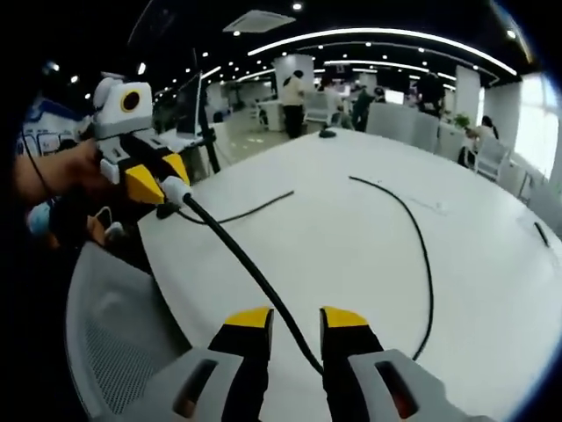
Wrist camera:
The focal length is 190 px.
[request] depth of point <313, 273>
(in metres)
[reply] 0.298 metres
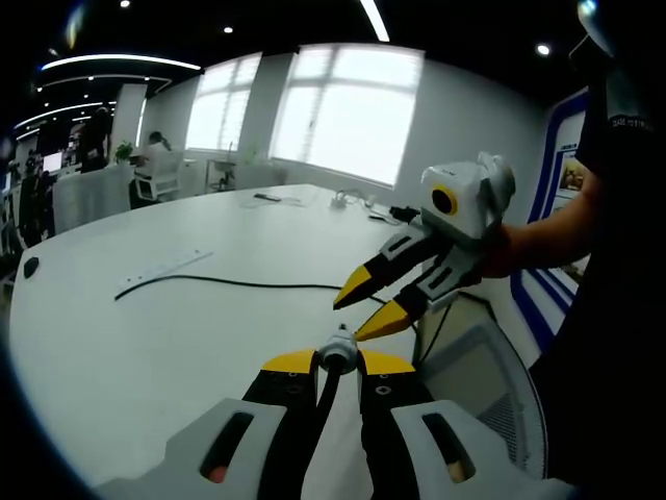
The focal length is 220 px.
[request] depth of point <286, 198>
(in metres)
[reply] 1.382 metres
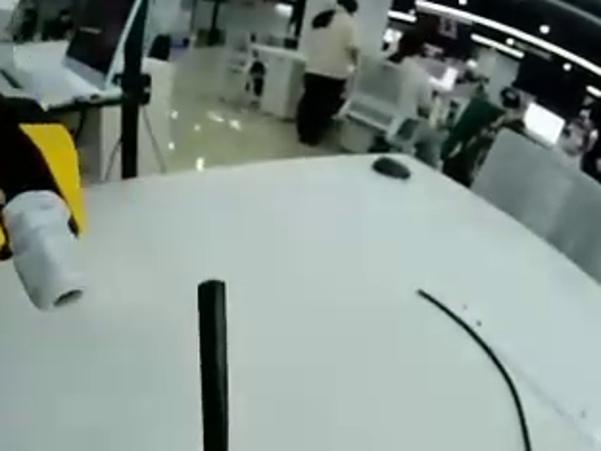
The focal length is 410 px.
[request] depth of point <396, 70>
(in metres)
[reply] 2.918 metres
